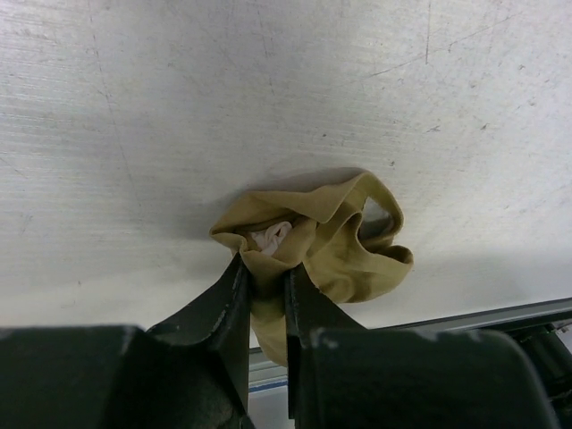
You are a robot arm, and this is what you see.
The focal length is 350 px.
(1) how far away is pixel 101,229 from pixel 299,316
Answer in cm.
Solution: 8.7
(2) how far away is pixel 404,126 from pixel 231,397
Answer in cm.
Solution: 10.7
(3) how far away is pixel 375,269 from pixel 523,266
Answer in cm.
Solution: 17.8
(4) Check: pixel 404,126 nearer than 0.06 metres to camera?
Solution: Nope
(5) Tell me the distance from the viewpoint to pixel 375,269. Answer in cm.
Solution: 17.5
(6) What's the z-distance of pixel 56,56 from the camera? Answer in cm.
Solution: 8.3
